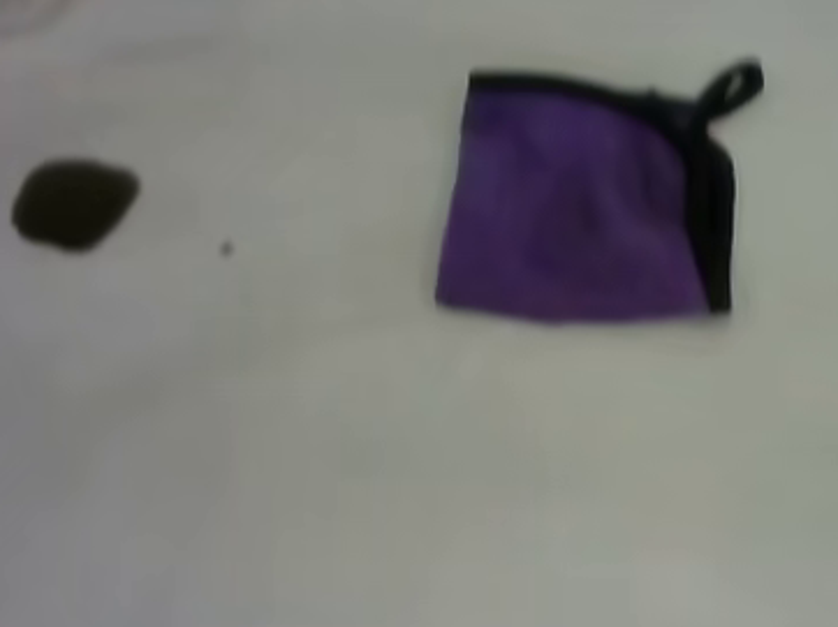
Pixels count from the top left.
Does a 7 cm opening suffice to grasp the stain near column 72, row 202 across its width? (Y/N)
Y
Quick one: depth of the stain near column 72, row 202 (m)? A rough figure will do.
about 0.60 m
